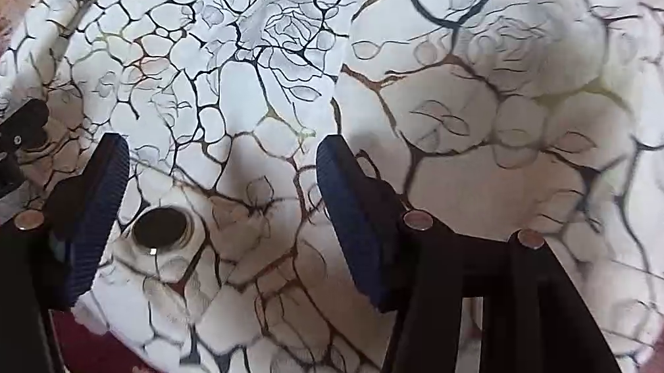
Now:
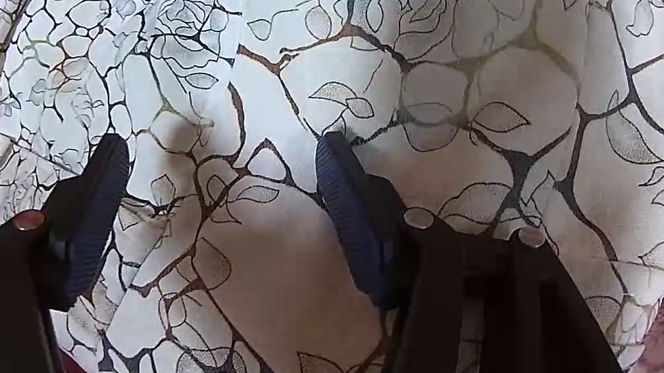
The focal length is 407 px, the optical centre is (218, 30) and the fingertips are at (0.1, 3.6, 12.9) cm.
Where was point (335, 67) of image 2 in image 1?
[436, 88]
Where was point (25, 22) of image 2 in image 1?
[96, 13]
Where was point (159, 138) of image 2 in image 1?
[262, 142]
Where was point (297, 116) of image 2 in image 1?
[394, 128]
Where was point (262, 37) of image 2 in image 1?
[363, 56]
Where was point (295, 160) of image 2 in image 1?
[388, 169]
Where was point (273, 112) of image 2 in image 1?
[369, 125]
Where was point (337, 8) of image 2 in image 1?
[443, 41]
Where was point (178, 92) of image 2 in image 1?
[282, 101]
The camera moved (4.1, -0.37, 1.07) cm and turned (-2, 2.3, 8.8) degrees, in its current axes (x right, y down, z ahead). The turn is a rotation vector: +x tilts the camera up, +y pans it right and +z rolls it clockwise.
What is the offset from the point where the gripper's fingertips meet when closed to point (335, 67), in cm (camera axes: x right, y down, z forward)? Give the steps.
Same point in image 1: (436, 88)
Lens distortion: too large to triangulate
Estimated depth ≈ 12.3 cm
Right of the camera ≈ 3.7 cm
Down from the camera ≈ 1.2 cm
From the fingertips = (right, down, depth) - fingertips = (3.7, 1.2, 12.3) - (0.1, 3.6, 12.9) = (3.6, -2.4, -0.6) cm
Is that point where the fingertips would close? no
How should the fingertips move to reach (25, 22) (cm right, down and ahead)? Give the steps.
Same point in image 1: (96, 13)
Lens distortion: too large to triangulate
Estimated depth ≈ 30.1 cm
Right of the camera ≈ -15.5 cm
Down from the camera ≈ -0.6 cm
From the fingertips = (right, down, depth) - fingertips = (-15.5, -0.6, 30.1) - (0.1, 3.6, 12.9) = (-15.6, -4.2, 17.2) cm
Is that point where the fingertips would close? no
